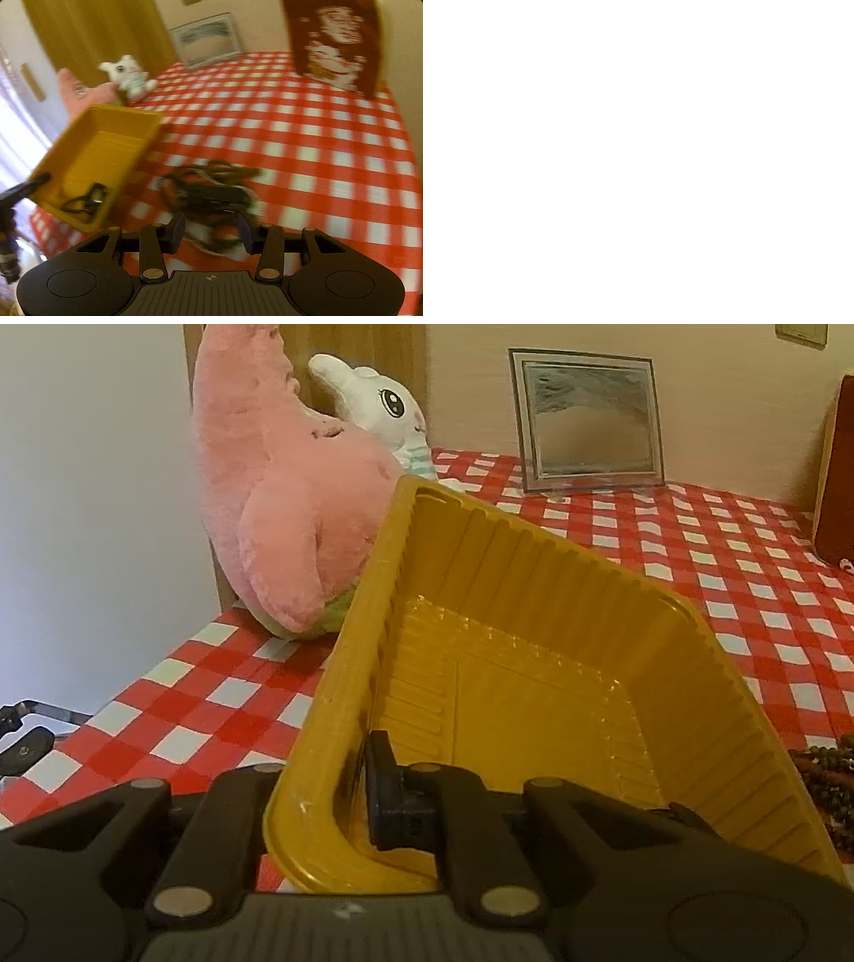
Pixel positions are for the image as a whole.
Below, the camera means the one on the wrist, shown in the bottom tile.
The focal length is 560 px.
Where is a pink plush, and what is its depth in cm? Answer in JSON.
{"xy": [273, 470], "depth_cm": 32.8}
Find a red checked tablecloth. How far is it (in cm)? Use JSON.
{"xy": [775, 612], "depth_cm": 39.0}
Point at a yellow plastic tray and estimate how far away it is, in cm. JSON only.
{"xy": [550, 597], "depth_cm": 31.2}
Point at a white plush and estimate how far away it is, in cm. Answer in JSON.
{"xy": [385, 411], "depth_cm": 47.8}
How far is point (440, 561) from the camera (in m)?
0.317
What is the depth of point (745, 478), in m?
0.647
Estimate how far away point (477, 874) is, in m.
0.065
